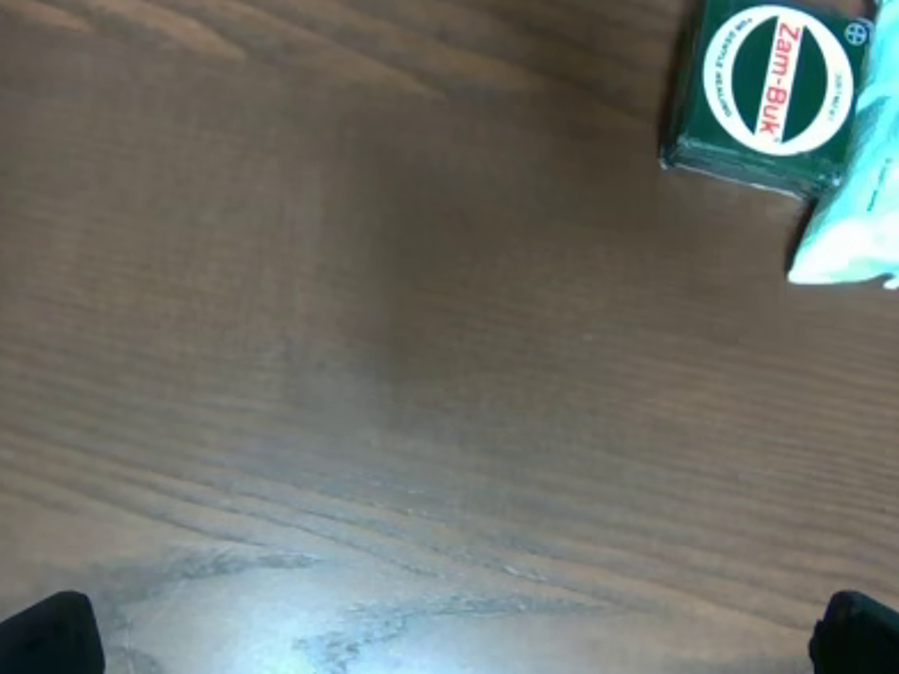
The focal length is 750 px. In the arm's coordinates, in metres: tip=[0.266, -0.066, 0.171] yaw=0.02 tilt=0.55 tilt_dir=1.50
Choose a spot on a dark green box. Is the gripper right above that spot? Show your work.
Dark green box: at (757, 131)
Going straight down, the gripper lands at: (420, 507)
Gap right in the picture ≈ 0.119 m
Gap up in the picture ≈ 0.137 m
Picture right, in the arm's axes = (cos(yaw), sin(yaw)) = (cos(0.02), sin(0.02)) = (1.000, 0.020)
Picture up, in the arm's axes = (-sin(yaw), cos(yaw)) = (-0.020, 1.000)
Move = gap right * picture right + gap up * picture up = 0.119 * (1.000, 0.020) + 0.137 * (-0.020, 1.000) = (0.116, 0.139) m
Goal = tip + move = (0.266, -0.066) + (0.116, 0.139) = (0.382, 0.073) m
Distance to move = sqrt(0.116^2 + 0.139^2) = 0.181 m
Lined up (within 0.02 m)? 0.181 >= 0.02, so no
